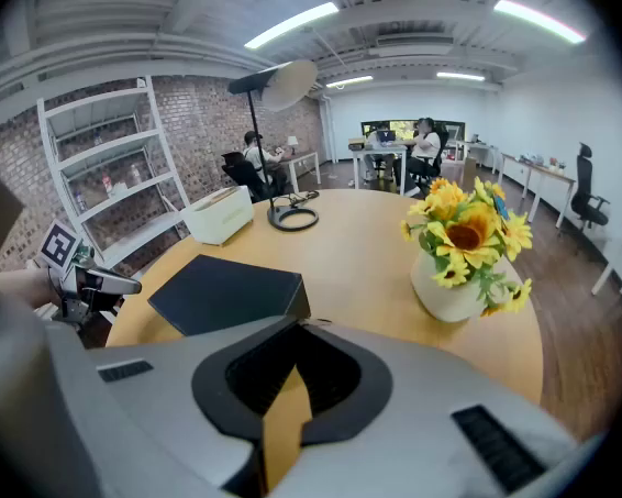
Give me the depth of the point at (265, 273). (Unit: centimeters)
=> 19.7
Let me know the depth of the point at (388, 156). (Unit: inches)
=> 110.8
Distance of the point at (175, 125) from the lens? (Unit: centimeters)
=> 137.0
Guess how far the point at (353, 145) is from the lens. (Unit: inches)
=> 80.5
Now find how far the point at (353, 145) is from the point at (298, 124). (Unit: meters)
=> 2.497
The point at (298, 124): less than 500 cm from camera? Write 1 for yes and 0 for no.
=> 1
